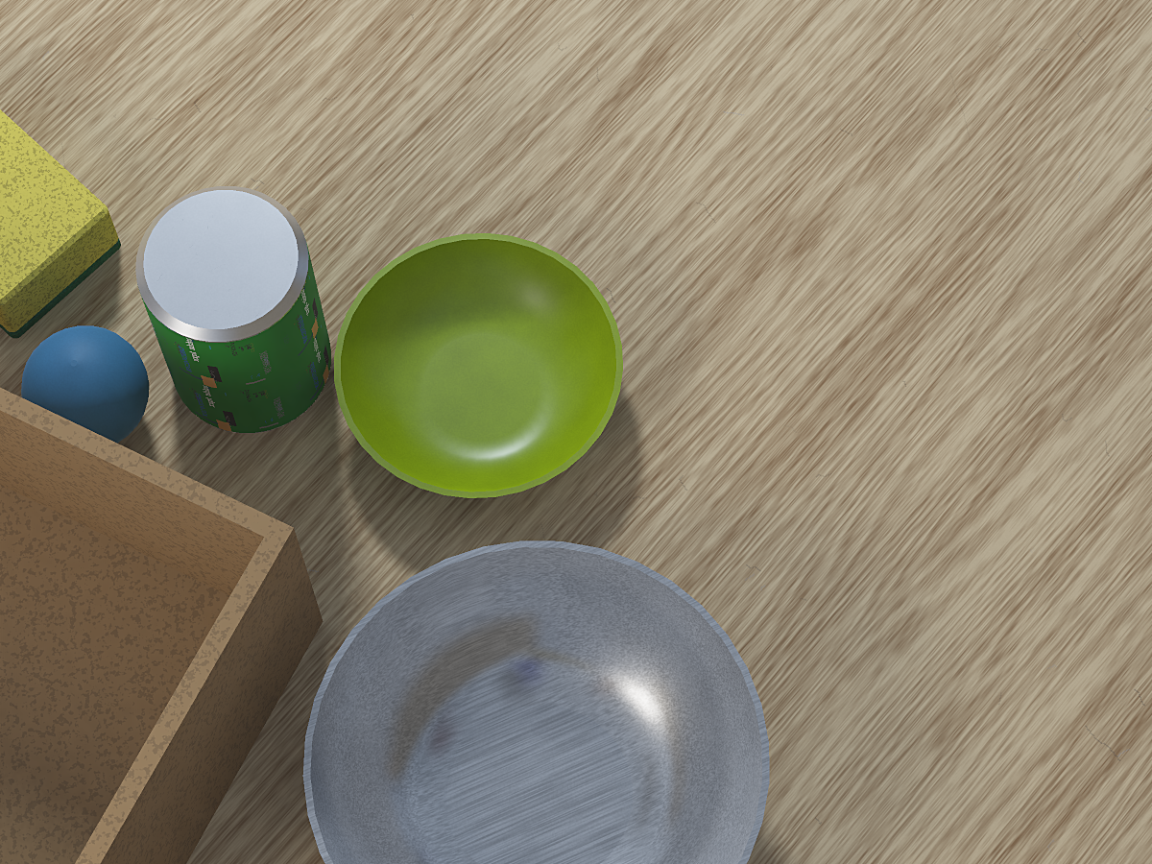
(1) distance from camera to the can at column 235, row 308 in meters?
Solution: 1.17 meters.
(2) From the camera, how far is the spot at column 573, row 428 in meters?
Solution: The camera is 1.25 meters from the spot at column 573, row 428.
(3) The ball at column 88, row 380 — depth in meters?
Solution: The camera is 1.22 meters from the ball at column 88, row 380.
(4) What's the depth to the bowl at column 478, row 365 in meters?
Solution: I'd estimate 1.28 meters.
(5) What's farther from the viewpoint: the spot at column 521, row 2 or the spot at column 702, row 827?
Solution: Probably the spot at column 521, row 2.
